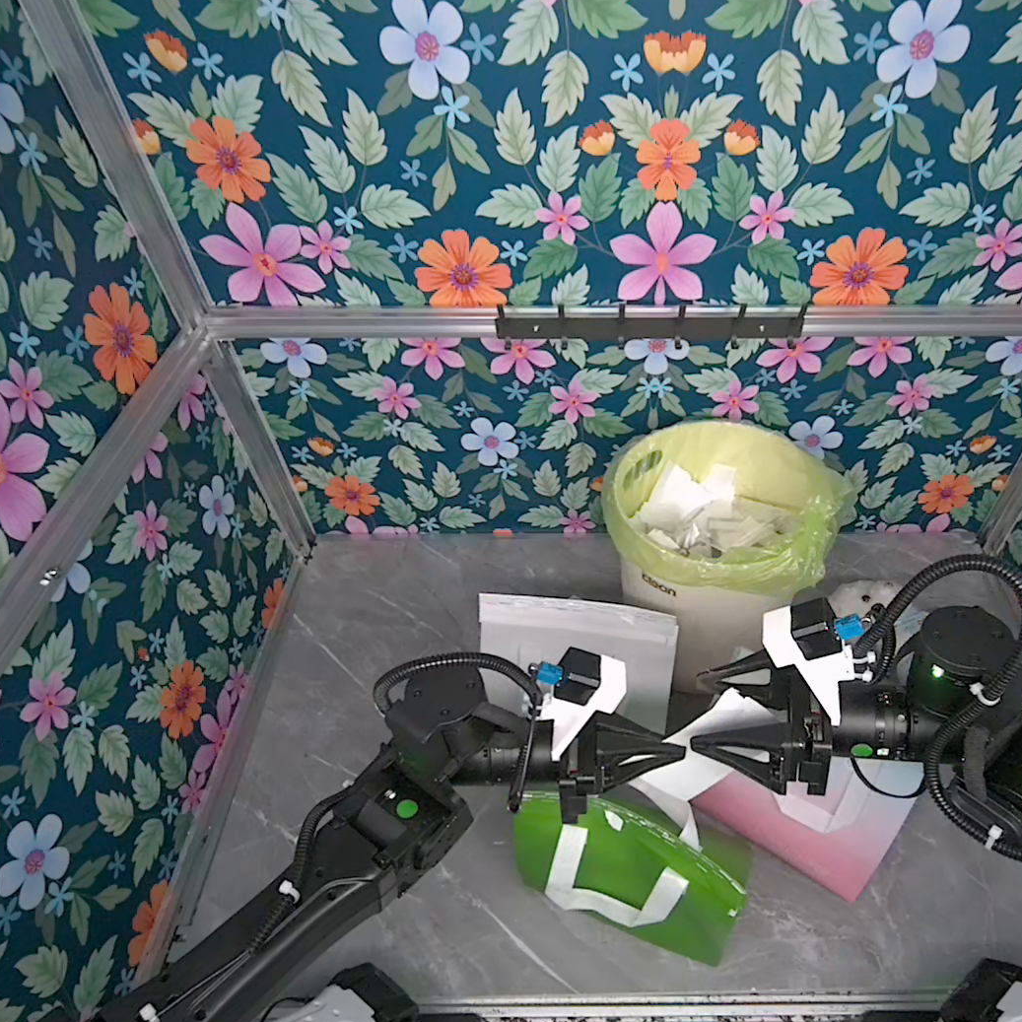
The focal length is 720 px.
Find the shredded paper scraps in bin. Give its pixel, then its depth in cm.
(708, 514), 101.8 cm
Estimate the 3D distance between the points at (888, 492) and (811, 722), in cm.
80.3
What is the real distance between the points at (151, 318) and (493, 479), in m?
0.493
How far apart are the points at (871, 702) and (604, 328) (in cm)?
62.6
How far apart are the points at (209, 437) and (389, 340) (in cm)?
28.8
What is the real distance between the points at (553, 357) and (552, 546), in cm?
33.4
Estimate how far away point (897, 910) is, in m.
0.854
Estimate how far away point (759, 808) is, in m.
0.817
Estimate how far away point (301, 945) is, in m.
0.471
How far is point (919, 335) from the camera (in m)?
0.988
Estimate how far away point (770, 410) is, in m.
1.084
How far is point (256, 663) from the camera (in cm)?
112.9
